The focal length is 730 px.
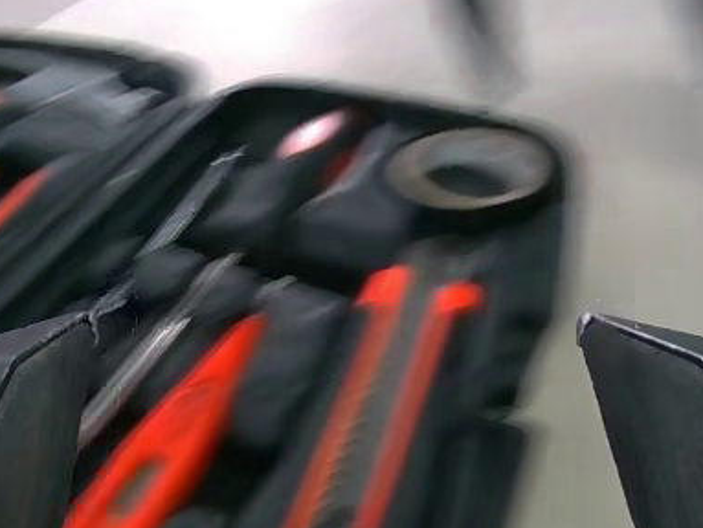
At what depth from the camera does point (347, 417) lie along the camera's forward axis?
17.3 centimetres

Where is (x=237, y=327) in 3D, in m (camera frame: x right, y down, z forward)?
(-0.031, 0.017, 0.196)

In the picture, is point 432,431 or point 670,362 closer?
point 670,362

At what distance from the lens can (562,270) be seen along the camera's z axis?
211mm

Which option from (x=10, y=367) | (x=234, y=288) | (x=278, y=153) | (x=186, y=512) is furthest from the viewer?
(x=278, y=153)

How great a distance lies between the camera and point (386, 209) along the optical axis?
9.28 inches

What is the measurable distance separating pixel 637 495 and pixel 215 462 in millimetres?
108

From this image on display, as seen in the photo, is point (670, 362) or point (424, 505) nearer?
point (670, 362)

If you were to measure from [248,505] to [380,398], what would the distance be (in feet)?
0.14

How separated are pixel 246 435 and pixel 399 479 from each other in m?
0.04

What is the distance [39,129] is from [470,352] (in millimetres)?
184

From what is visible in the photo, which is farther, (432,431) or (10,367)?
(432,431)

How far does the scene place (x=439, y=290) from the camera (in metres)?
0.21

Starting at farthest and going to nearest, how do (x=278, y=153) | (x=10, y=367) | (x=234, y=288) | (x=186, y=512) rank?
(x=278, y=153)
(x=234, y=288)
(x=186, y=512)
(x=10, y=367)

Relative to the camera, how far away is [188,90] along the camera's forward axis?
29.1cm

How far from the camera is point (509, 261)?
217 millimetres

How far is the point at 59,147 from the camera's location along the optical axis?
260 mm

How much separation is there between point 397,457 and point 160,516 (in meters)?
0.06

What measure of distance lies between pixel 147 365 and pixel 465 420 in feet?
0.26

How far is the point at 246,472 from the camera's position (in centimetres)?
17.0

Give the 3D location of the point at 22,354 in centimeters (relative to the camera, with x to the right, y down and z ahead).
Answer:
(-3.6, 1.0, 7.6)

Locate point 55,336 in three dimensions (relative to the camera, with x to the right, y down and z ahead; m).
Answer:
(-0.036, 0.009, 0.086)

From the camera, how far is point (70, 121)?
0.901 feet
